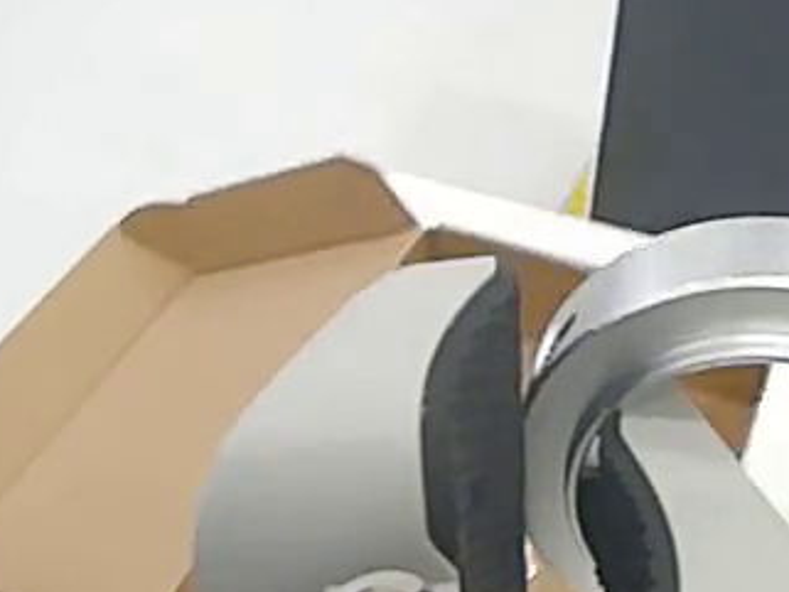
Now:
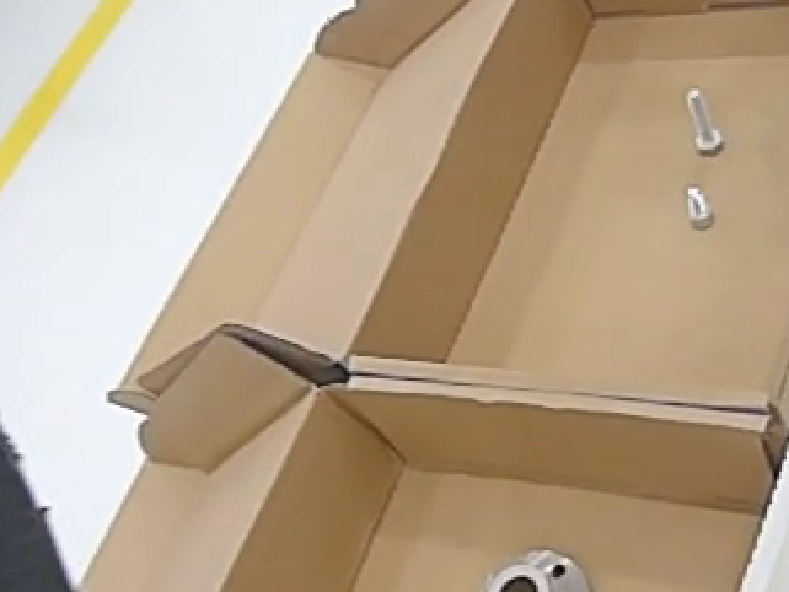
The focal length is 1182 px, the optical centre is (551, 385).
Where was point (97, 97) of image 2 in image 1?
out of view
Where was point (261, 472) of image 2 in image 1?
out of view
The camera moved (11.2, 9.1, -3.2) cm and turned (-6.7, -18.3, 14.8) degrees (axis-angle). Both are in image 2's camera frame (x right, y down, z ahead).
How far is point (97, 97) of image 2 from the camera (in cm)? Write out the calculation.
Match in image 1: out of view, so can't triangulate
Depth by eye ≈ 223.0 cm
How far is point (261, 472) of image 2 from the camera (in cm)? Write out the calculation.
Match in image 1: out of view, so can't triangulate
Depth by eye ≈ 54.7 cm
